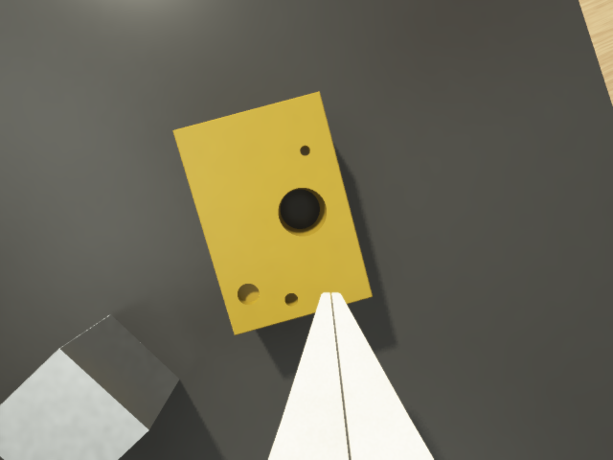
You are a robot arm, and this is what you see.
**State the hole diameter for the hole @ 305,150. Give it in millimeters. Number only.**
5

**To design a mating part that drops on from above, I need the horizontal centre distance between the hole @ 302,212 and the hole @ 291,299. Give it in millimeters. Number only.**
47

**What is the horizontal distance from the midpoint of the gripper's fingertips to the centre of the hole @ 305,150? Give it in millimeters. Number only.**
62

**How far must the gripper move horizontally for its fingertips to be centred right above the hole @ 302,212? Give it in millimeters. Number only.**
31

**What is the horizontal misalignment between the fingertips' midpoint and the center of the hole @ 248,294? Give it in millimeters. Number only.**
40

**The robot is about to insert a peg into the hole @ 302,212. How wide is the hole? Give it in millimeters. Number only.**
25

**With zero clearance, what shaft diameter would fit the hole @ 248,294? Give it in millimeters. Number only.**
12

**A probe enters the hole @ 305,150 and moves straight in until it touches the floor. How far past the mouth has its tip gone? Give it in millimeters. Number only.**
7

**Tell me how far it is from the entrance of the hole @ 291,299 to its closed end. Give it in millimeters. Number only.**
8

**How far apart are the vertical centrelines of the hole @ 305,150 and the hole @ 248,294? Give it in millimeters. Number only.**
81

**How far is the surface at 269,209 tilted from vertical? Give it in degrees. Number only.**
90

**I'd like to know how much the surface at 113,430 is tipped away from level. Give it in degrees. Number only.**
0

